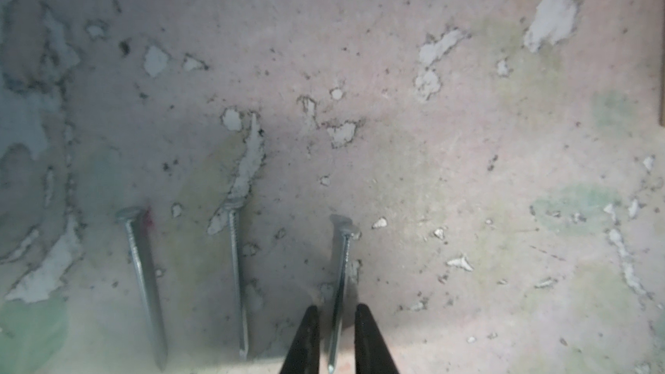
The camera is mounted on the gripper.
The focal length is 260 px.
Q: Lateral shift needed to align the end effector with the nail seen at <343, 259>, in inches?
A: 0.1 in to the right
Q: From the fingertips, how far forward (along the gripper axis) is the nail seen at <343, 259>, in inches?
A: 0.2 in
